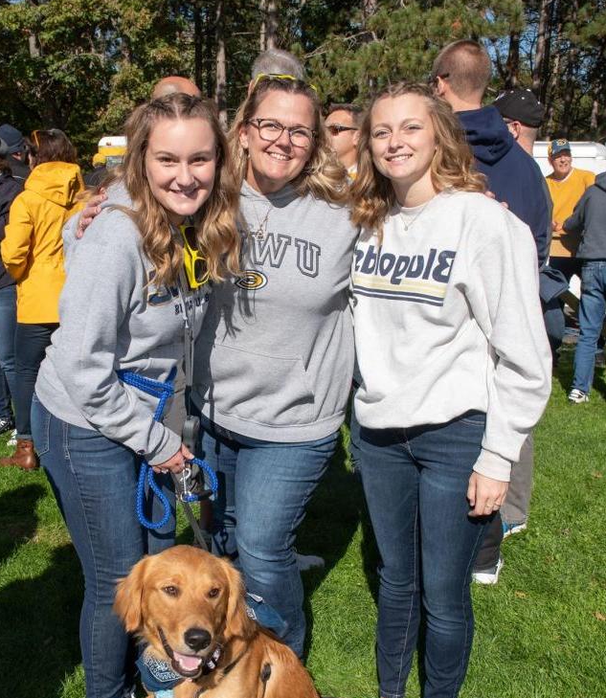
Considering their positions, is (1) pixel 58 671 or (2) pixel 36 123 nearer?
(1) pixel 58 671

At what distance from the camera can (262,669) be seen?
2511 millimetres

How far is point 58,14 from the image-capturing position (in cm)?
2039

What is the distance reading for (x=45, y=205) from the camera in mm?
5060

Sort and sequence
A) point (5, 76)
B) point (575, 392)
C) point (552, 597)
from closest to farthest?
point (552, 597), point (575, 392), point (5, 76)

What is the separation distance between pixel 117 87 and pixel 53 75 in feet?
7.21

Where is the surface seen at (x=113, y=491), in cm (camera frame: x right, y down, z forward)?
(-65, 49, 236)

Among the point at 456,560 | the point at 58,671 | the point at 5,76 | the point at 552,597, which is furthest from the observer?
the point at 5,76

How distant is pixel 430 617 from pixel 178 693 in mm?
941

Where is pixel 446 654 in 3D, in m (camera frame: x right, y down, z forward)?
(0.54, 1.14, 2.61)

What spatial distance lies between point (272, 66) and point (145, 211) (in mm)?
1990

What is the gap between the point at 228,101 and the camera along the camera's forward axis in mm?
30000

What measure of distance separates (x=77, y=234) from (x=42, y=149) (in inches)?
130

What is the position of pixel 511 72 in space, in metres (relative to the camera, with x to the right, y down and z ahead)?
(8.60, -11.41, 28.30)

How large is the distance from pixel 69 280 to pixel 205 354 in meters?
0.69

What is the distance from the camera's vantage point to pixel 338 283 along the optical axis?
8.45ft

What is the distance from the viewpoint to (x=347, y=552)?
441cm

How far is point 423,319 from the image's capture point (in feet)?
7.78

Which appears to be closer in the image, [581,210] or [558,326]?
[558,326]

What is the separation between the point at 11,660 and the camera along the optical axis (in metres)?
3.33

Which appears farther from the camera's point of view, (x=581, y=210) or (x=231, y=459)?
(x=581, y=210)

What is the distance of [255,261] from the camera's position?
2.55 metres

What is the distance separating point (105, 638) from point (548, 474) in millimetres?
4144
